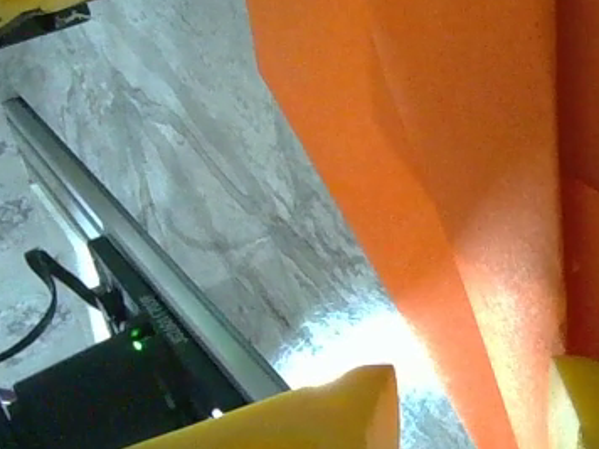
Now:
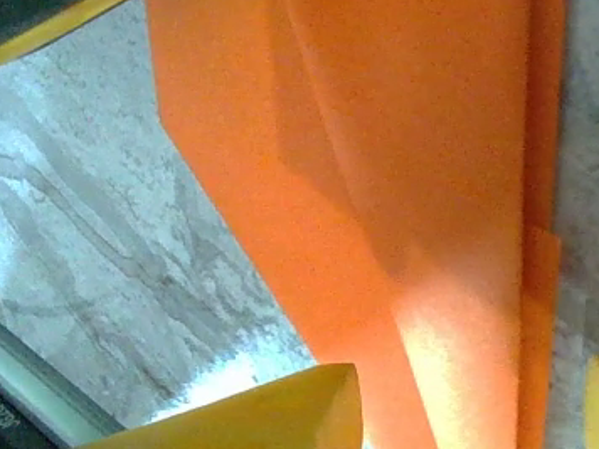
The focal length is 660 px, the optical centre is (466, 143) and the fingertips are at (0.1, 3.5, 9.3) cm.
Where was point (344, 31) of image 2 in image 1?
out of view
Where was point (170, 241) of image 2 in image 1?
[276, 181]
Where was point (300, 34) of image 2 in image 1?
out of view
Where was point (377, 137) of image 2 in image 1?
[421, 80]
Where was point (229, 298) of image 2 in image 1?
[325, 237]
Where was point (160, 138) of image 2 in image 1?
[259, 82]
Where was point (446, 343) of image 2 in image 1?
[500, 302]
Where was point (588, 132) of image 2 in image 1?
out of view
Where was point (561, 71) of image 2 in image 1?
out of view
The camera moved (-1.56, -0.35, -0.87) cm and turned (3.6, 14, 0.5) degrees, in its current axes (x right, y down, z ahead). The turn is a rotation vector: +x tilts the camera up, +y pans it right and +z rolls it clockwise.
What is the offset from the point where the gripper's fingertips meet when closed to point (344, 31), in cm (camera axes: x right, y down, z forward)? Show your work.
In image 1: out of view, so can't triangulate
Depth by eye ≈ 10.2 cm
Right of the camera = (x − centre x) × depth / focal length = (344 − 466) × 10.2 / 660 = -1.9 cm
Down from the camera = (y − centre y) × depth / focal length = (31 − 143) × 10.2 / 660 = -1.7 cm
Offset = (right, down, depth) − fingertips = (-1.9, -1.7, 10.2) − (0.1, 3.5, 9.3) = (-2.0, -5.2, 0.9) cm
If I closed now, would that point be between the fingertips? no
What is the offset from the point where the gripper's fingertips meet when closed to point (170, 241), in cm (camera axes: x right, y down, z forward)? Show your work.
In image 1: (276, 181)
Lens distortion: small
Without the rotation = (276, 181) rotated by (-3.6, -14, -0.5) degrees = (83, 232)
Shift in x = 83 − 170 = -87 px
Pixels from centre = 83 − 466 = -383 px
Depth = (focal length × move right − pixels from centre × move ahead) / shift = (660 × (-1.56) − (-383) × (-0.87)) / (-87) = (-1029.6 − 333.21) / (-87) = -1362.81 / (-87) = 15.7 cm
Right of the camera = (x − centre x) × depth / focal length = (170 − 466) × 15.7 / 660 = -7.0 cm
Down from the camera = (y − centre y) × depth / focal length = (241 − 143) × 15.7 / 660 = 2.3 cm
Offset = (right, down, depth) − fingertips = (-7.0, 2.3, 15.7) − (0.1, 3.5, 9.3) = (-7.1, -1.2, 6.4) cm
If I closed now, would that point be between the fingertips? no
